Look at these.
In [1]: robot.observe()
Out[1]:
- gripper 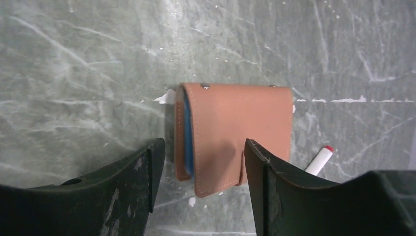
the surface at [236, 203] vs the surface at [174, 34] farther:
The surface at [236, 203].
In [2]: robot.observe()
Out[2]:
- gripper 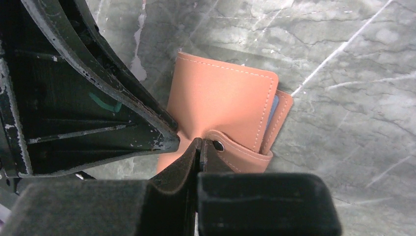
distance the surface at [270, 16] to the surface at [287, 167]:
10.3 cm.
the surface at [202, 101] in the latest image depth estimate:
15.0 cm.
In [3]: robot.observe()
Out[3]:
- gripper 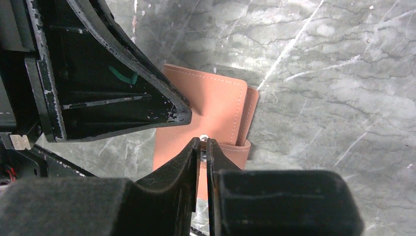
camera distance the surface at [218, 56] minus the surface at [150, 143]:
-4.9 cm.
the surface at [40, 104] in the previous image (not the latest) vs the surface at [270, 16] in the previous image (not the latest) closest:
The surface at [40, 104] in the previous image (not the latest).
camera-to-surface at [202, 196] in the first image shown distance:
14.9 cm.
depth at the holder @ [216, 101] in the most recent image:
15.9 cm.
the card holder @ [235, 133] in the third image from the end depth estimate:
15.8 cm.
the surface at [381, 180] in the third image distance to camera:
14.4 cm.
